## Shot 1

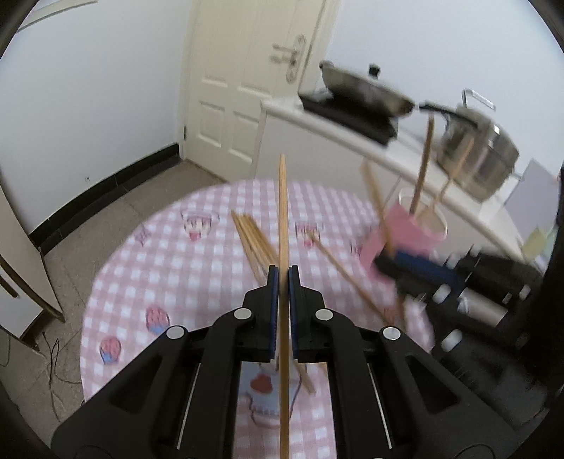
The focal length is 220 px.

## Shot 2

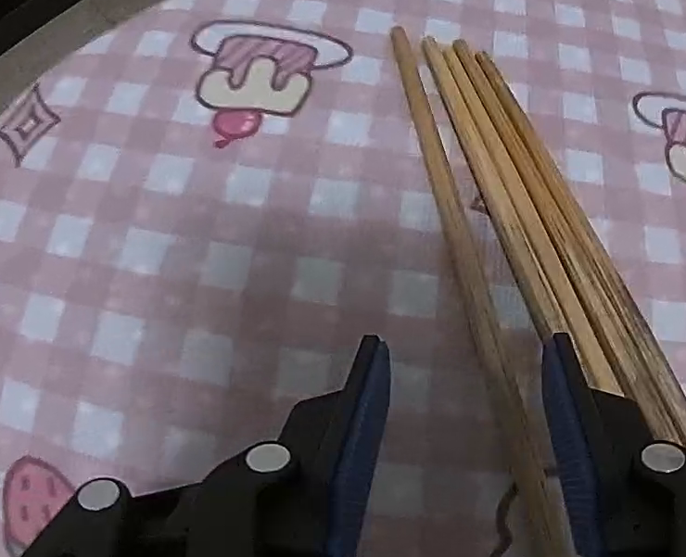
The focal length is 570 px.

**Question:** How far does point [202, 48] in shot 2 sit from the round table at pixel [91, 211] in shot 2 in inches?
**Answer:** 2.6 in

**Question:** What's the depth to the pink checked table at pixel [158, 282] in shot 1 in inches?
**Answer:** 8.0 in

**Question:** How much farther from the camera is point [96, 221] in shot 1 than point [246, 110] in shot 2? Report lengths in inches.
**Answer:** 31.4 in

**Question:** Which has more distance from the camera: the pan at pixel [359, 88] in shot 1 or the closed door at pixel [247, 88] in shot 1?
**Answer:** The closed door

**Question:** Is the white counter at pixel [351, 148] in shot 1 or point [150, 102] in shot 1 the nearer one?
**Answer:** The white counter at pixel [351, 148] in shot 1

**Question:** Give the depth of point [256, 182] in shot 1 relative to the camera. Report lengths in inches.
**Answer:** 14.6 in

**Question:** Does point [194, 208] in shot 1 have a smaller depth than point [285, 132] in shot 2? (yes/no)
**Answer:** No

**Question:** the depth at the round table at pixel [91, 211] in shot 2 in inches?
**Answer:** 5.9 in

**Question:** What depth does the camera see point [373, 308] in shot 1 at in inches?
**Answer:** 9.5 in

